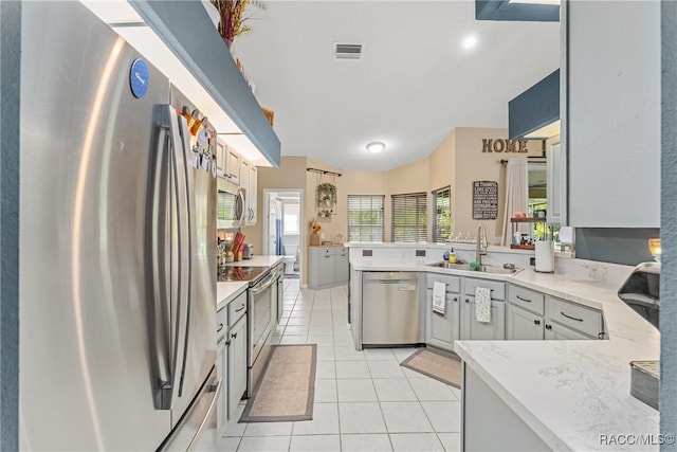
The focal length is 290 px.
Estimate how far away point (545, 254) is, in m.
2.617
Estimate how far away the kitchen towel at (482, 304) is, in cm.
263.1
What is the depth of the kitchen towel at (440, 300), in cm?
293.2
